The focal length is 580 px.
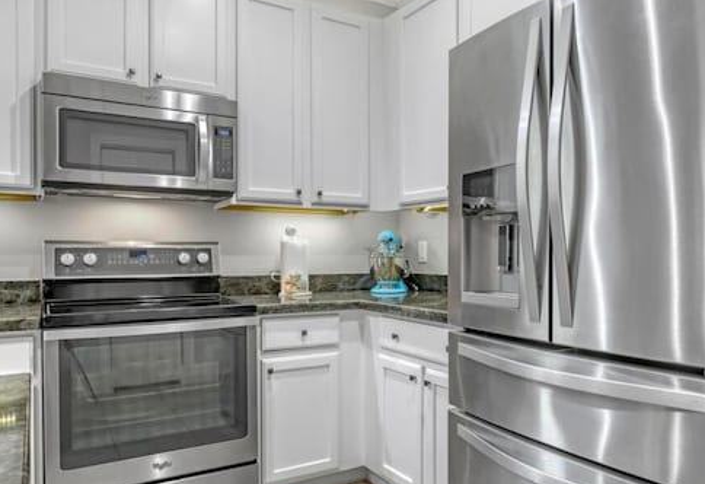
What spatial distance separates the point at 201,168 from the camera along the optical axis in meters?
2.41

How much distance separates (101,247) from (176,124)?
0.58m

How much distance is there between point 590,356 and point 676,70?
62 centimetres

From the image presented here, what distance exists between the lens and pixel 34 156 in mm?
2242

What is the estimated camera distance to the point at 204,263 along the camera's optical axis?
263 centimetres

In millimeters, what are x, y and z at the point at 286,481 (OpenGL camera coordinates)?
(-269, -980, -2376)

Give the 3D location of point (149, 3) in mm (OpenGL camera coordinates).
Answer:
(-814, 959, -2447)

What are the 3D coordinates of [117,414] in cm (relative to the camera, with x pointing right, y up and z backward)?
(-82, -61, -208)

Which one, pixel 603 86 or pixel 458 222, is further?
pixel 458 222

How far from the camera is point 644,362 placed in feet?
3.85

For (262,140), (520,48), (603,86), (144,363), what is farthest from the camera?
(262,140)

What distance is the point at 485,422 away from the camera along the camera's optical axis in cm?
157

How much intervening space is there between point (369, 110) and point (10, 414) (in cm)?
236

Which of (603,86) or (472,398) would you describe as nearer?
(603,86)

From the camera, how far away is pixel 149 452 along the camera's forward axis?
6.98 feet

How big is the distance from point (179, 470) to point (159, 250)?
2.96 feet

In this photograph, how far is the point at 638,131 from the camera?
1.16 metres

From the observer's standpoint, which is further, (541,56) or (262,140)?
(262,140)

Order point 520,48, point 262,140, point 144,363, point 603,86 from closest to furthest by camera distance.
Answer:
point 603,86, point 520,48, point 144,363, point 262,140

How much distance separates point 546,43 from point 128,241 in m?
1.88

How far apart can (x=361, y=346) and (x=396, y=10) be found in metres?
1.73

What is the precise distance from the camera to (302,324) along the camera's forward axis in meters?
2.39

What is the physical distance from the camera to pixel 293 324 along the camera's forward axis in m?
2.38
